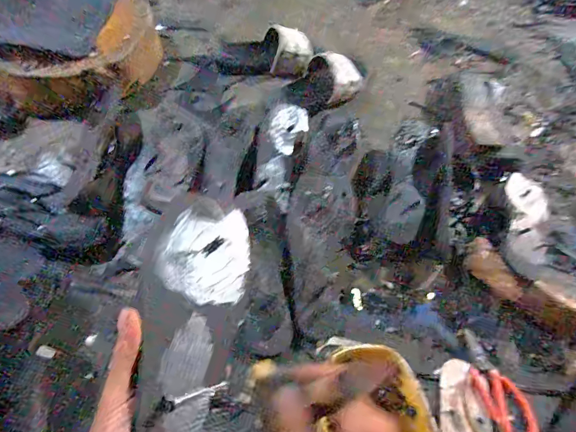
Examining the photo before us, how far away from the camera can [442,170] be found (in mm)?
680

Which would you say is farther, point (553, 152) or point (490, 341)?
point (553, 152)

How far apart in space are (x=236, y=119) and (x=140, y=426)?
1.996 feet

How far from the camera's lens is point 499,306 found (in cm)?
58.6

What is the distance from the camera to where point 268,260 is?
581 mm

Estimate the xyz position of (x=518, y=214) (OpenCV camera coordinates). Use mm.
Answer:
(377, -3, 643)

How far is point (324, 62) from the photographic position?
0.790 m

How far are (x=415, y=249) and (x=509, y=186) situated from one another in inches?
8.78

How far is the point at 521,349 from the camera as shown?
0.564 metres

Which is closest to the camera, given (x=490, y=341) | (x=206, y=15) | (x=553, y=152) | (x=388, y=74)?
(x=490, y=341)

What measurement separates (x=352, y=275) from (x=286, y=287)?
11.4 cm

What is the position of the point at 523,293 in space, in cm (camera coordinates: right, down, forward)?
(34.9, 11.5, 58.3)

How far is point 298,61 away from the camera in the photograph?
0.808m

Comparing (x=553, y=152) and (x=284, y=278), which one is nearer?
(x=284, y=278)

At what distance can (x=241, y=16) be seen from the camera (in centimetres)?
101.7

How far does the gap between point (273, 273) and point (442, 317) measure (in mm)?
267

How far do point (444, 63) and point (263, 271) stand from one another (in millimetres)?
705

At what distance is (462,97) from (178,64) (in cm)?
58.4

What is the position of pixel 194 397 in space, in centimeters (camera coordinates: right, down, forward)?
(-6.8, 13.3, 27.7)

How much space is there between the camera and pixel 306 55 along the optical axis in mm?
807

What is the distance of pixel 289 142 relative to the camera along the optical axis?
2.325 ft

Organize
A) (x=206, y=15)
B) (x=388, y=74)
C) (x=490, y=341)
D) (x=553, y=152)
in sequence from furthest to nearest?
1. (x=206, y=15)
2. (x=388, y=74)
3. (x=553, y=152)
4. (x=490, y=341)

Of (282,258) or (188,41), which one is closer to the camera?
(282,258)
